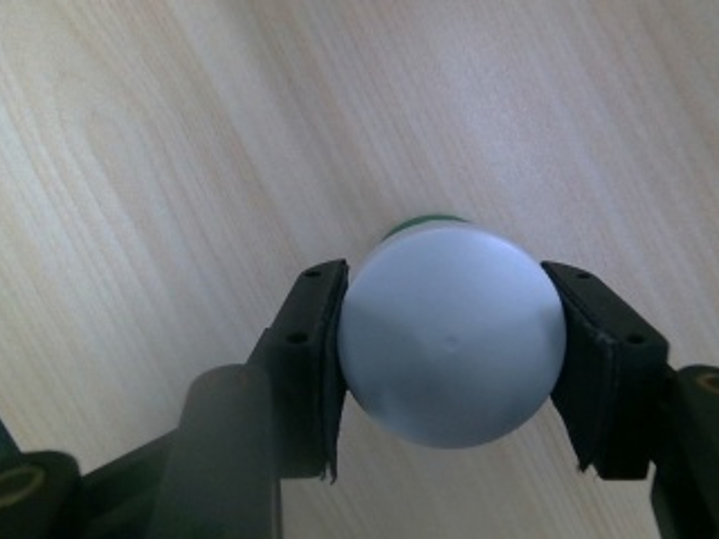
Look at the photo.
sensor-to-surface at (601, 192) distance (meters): 0.132
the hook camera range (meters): can't see any hook
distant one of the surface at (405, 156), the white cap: surface at (405, 156)
